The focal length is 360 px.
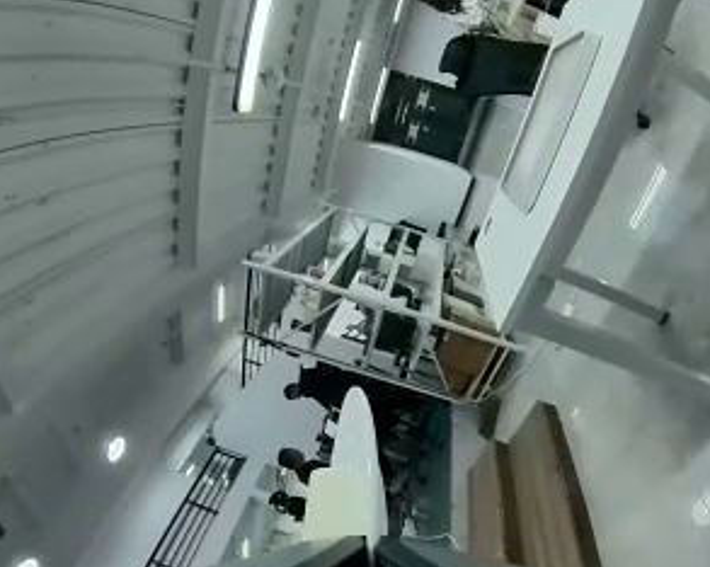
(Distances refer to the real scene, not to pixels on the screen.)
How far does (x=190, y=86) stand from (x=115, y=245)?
101.5 centimetres

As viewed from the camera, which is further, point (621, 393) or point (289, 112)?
point (289, 112)

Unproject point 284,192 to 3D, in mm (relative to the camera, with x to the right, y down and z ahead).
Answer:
(-728, -955, 3877)

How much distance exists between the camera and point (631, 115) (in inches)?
15.55

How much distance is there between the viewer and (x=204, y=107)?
209.3 centimetres

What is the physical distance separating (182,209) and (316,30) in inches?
83.73

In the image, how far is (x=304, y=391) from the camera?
236.0 centimetres

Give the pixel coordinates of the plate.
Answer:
(350,461)

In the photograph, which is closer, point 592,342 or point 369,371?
point 592,342

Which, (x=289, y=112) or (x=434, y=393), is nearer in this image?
(x=434, y=393)

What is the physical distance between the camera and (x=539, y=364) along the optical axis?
61.82 inches

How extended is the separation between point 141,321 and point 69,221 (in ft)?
2.786

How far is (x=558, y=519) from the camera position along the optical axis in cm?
84.0

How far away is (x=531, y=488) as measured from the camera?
1061mm

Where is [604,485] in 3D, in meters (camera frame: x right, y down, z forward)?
(0.728, 0.556, 0.809)

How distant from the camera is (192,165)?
2.248 metres

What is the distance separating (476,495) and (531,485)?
13.41 inches

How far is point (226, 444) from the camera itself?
6.414 metres
